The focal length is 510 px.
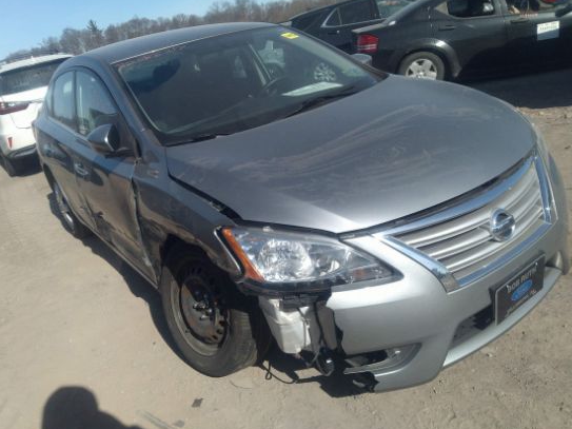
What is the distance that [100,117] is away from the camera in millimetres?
3234

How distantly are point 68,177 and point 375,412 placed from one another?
3.05 m

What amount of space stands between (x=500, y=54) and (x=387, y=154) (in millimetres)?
5557

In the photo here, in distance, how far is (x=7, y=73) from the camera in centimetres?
817

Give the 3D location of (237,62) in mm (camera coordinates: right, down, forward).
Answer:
(-324, -1012, 3362)

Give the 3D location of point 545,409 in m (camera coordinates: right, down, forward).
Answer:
(1.11, 0.84, 2.23)

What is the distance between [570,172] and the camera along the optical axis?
165 inches

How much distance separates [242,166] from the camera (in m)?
2.30

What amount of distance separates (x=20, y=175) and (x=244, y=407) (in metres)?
7.71

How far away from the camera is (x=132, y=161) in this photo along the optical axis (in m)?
2.81

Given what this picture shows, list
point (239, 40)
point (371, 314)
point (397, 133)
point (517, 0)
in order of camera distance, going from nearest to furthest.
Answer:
point (371, 314) → point (397, 133) → point (239, 40) → point (517, 0)

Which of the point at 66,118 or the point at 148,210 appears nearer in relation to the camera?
the point at 148,210

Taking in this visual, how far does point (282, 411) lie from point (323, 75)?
6.85ft

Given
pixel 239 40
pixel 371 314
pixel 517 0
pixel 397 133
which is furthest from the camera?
pixel 517 0

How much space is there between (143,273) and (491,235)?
6.89ft

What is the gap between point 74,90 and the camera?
3792mm

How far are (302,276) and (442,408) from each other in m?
0.97

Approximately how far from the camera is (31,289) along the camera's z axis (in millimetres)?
4288

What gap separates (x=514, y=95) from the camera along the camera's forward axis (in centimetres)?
669

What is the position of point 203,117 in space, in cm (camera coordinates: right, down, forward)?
(-47, -55, 288)

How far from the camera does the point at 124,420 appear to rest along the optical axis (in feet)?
8.71

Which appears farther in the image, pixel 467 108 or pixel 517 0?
pixel 517 0

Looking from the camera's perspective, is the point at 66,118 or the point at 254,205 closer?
the point at 254,205
